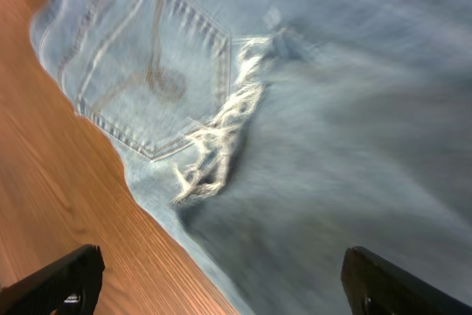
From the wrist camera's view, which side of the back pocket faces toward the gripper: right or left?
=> right
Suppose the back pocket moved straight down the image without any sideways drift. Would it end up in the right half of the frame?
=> no
